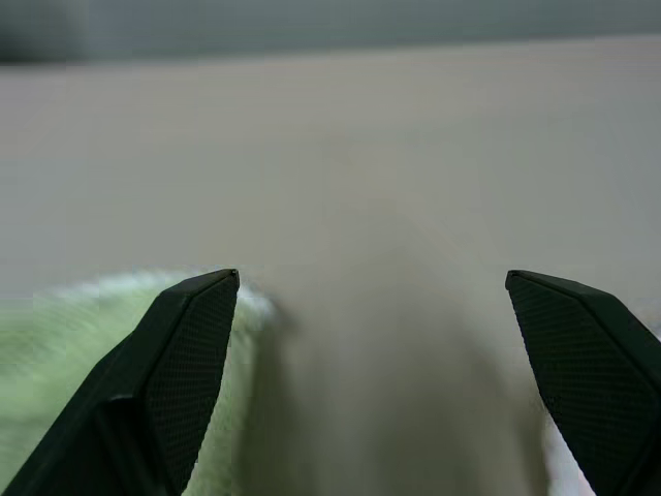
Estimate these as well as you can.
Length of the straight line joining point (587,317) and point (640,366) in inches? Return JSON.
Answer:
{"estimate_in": 0.5}
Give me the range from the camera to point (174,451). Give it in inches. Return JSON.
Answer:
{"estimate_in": 2.6}
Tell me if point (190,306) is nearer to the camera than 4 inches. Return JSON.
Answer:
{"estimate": true}
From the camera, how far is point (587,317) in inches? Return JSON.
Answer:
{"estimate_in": 2.9}
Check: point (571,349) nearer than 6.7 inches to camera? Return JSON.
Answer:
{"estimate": true}
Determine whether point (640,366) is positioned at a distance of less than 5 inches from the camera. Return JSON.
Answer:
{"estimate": true}
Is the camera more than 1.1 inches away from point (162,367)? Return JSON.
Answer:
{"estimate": true}
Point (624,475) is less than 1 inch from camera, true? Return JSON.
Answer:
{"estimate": false}
